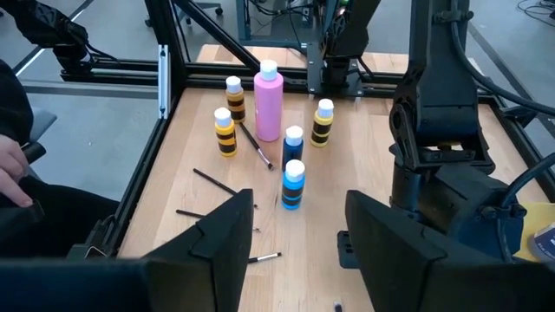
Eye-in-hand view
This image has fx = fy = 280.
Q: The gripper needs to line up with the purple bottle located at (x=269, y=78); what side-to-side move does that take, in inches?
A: left by 0.9 in
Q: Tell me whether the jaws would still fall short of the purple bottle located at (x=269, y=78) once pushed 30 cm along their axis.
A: yes
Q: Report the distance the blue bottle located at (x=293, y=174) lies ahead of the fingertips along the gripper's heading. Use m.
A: 0.271 m
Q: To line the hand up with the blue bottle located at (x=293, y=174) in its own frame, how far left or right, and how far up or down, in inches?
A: right by 0.5 in, then down by 4.5 in
